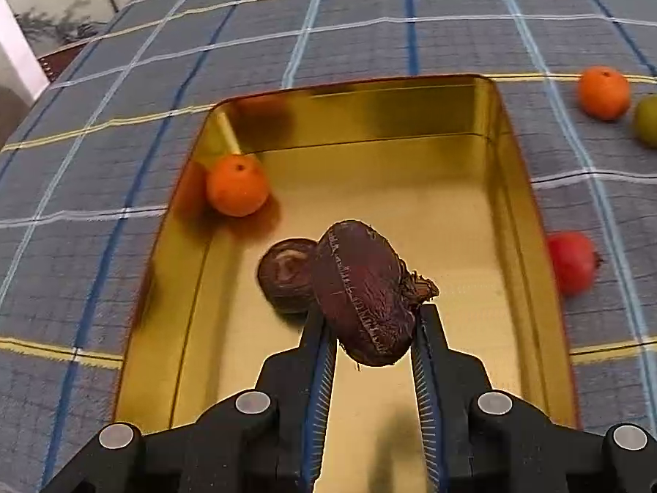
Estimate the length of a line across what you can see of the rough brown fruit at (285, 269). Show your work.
Real span: about 3.6 cm
Edges: (282, 313), (288, 239)
Span in pixels = sqrt((288 - 282)^2 + (313 - 239)^2) = 74 px
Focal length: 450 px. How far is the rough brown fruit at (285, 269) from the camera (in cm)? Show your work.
Distance = focal length * real span / span in pixels = 450 * 3.6 / 74 = 21.9 cm
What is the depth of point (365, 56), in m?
0.37
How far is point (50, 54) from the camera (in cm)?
132.1
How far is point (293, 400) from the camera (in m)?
0.08
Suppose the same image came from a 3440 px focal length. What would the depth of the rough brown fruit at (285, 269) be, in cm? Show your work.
Distance = focal length * real span / span in pixels = 3440 * 3.6 / 74 = 167.4 cm
